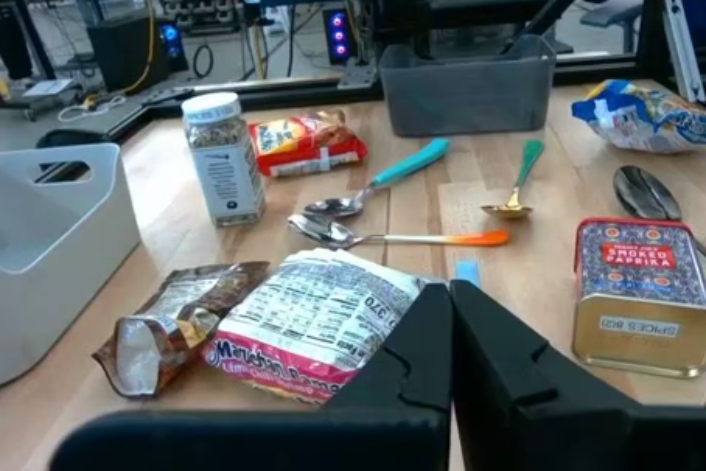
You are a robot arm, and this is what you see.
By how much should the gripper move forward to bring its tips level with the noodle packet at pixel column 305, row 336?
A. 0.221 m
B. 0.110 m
B
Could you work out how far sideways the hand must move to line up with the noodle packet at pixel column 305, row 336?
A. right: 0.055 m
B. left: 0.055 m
B
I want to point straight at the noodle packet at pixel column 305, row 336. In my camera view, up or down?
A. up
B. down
B
